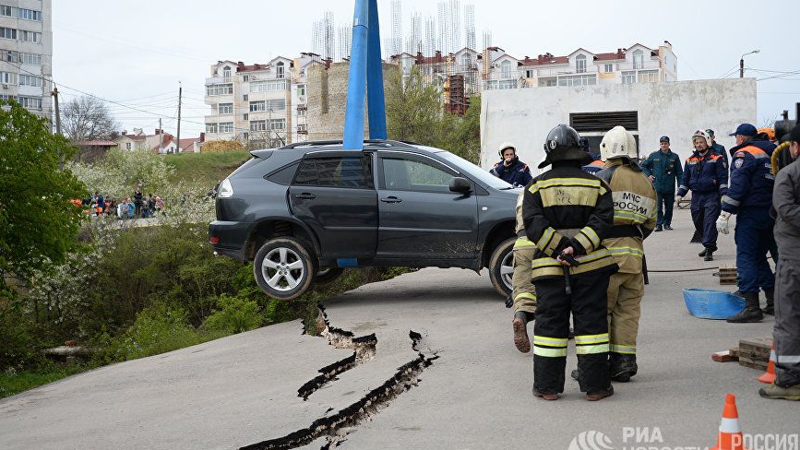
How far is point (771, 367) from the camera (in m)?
5.594
